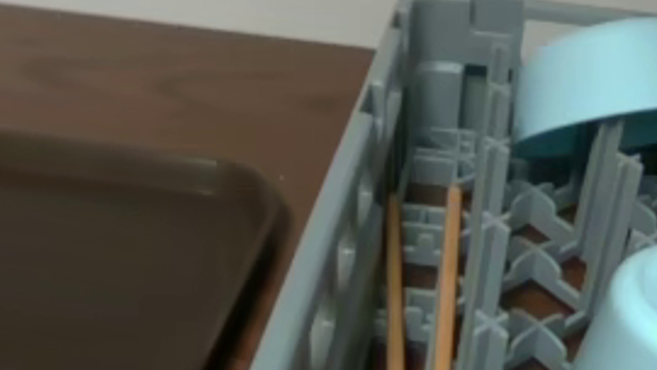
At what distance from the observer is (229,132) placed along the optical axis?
1.654 ft

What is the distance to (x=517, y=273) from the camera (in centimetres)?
35.9

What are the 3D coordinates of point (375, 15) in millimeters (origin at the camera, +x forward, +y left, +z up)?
(610, -38, 131)

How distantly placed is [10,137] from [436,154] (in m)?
0.24

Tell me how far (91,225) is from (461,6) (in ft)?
0.75

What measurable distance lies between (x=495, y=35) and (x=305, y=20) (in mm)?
218

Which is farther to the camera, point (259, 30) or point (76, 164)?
point (259, 30)

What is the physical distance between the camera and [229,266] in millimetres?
390

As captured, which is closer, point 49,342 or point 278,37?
point 49,342

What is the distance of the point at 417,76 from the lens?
45.6cm

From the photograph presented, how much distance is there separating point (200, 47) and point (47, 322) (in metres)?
0.31

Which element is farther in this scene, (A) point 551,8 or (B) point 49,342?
(A) point 551,8

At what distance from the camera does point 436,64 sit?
0.46 meters

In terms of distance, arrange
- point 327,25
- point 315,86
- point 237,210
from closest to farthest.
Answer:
point 237,210 < point 315,86 < point 327,25

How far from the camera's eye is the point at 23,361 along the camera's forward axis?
1.111ft

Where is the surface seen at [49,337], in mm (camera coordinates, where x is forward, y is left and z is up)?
(351, 115, -63)

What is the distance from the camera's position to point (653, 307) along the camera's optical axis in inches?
7.98

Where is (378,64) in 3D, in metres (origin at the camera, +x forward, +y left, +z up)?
(0.356, -0.023, 0.055)

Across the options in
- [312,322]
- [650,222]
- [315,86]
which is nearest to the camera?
[312,322]

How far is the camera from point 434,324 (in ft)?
1.07

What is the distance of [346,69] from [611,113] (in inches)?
11.19

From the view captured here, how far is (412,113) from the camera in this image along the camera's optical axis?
1.494 ft

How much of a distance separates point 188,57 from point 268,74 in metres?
0.07
